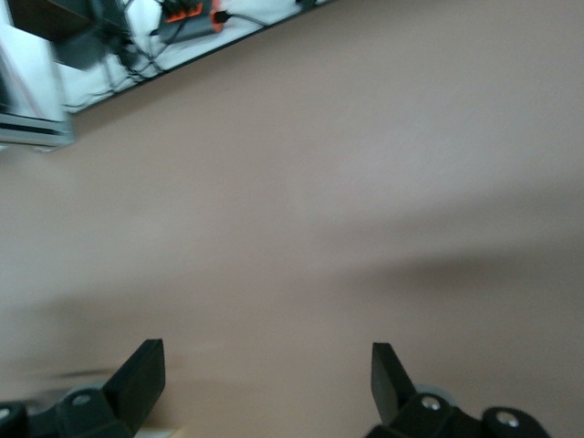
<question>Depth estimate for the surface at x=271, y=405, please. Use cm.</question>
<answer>It's 53.2 cm away.</answer>
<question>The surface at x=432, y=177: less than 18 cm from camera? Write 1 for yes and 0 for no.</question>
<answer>0</answer>
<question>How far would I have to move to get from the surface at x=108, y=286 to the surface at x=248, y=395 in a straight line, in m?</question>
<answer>It comes to 0.315 m.</answer>
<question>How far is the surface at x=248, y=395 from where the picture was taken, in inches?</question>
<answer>About 21.5 in.</answer>
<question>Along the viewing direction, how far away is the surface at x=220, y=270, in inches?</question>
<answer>The surface at x=220, y=270 sits about 21.3 in away.</answer>
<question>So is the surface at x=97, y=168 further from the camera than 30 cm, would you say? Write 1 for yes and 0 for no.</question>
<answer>1</answer>
